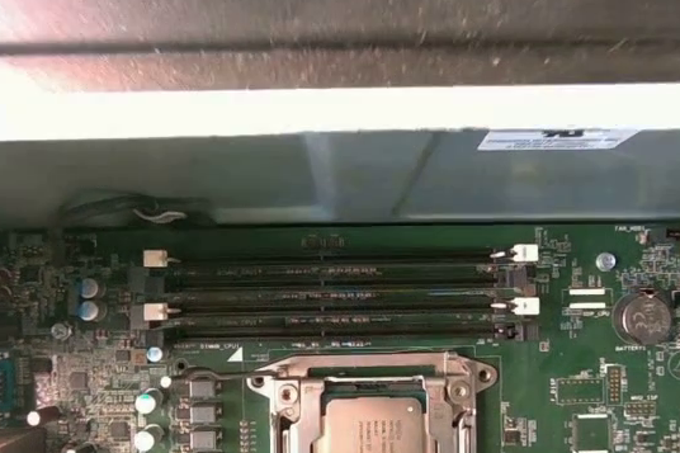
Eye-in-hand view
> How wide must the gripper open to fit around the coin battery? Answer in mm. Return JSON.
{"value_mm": 23}
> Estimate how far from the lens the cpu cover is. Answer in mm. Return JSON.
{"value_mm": 200}
